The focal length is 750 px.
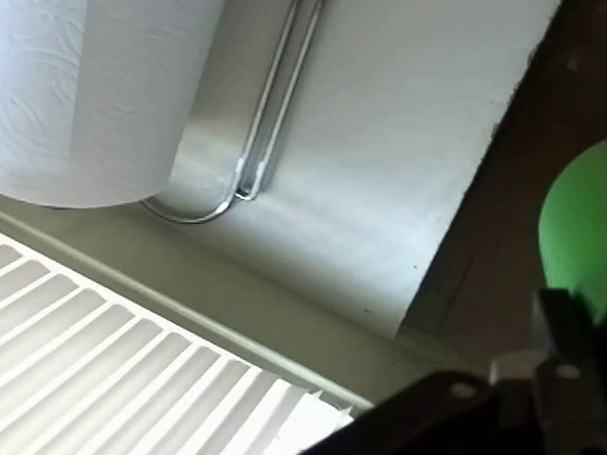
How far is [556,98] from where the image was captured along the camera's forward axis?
4.725ft

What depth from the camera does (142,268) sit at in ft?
1.89

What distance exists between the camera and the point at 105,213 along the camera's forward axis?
0.62 metres

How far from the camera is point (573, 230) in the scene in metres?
0.17

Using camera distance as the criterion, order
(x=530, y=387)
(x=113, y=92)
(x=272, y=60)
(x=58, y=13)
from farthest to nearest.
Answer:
1. (x=272, y=60)
2. (x=113, y=92)
3. (x=58, y=13)
4. (x=530, y=387)

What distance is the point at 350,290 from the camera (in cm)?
59.5

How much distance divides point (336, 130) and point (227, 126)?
0.271ft

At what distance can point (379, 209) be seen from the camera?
0.56 metres

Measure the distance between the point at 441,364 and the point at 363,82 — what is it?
0.23 metres

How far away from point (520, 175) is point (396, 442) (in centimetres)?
96.4

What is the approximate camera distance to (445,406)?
0.11 metres

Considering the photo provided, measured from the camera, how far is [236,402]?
19.36 inches

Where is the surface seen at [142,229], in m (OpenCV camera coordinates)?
(-0.122, 0.002, 0.616)

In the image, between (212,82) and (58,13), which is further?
(212,82)

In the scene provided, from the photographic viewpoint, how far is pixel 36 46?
437 millimetres

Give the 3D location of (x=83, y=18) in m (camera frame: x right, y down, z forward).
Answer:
(-0.113, -0.109, 0.427)

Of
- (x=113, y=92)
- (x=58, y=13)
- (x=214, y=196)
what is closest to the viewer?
(x=58, y=13)

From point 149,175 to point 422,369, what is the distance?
24.4 centimetres

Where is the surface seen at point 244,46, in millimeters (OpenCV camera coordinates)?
(-39, -125, 540)

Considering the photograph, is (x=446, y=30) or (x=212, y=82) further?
(x=212, y=82)

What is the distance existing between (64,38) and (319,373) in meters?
0.27

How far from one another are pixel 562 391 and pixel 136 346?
42.5 cm

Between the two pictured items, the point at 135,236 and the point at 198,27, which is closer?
the point at 198,27
